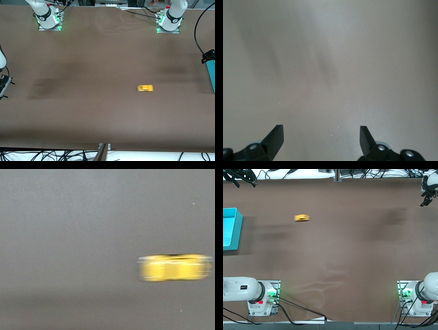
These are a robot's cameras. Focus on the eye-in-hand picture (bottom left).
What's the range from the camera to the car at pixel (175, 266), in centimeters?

55.7 centimeters

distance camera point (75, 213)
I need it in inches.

20.6 inches

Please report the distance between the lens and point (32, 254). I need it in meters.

0.516 meters

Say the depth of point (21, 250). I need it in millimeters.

513 millimeters

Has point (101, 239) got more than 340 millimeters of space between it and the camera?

yes

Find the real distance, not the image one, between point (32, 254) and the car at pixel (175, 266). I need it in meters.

0.261 meters

